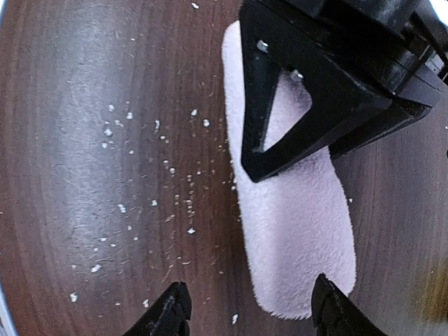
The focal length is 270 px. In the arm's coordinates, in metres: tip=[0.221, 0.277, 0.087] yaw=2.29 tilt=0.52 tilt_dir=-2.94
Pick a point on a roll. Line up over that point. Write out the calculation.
Roll: at (299, 225)
Where the gripper would land: (220, 243)
Gap right in the image ≈ 0.028 m
Gap up in the image ≈ 0.022 m
Image right, in the arm's axes = (cos(yaw), sin(yaw)) = (cos(2.29), sin(2.29)) = (-0.659, 0.752)
Image up, in the arm's axes = (-sin(yaw), cos(yaw)) = (-0.752, -0.659)
Move = gap right * image right + gap up * image up = 0.028 * (-0.659, 0.752) + 0.022 * (-0.752, -0.659) = (-0.035, 0.007) m
Goal = tip + move = (0.221, 0.277) + (-0.035, 0.007) = (0.186, 0.284) m
Distance to move = sqrt((-0.035)^2 + 0.007^2) = 0.036 m
Lined up before moving (within 0.02 m)? 0.036 >= 0.02, so no
